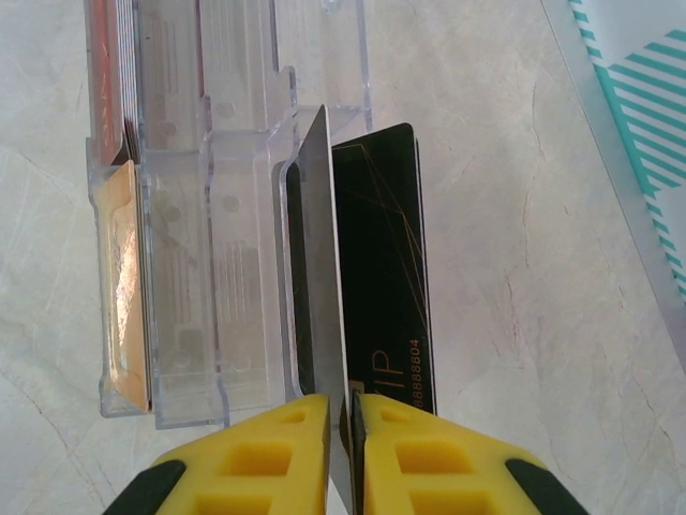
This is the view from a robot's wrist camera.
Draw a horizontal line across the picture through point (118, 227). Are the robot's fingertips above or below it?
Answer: below
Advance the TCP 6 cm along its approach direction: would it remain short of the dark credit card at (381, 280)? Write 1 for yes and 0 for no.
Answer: 0
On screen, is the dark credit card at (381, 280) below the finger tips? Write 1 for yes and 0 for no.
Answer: 0
